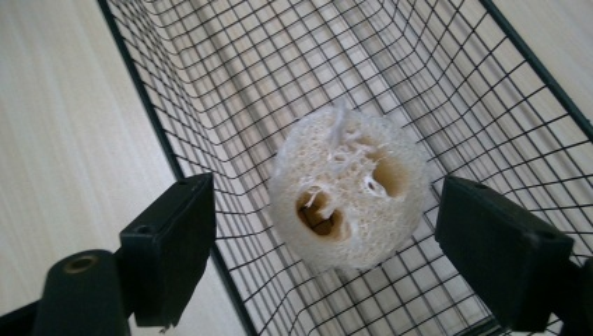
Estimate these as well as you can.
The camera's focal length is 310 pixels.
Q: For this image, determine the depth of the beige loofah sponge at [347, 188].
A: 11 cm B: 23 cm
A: A
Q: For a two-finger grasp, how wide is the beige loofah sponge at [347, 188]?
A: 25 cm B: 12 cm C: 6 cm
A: C
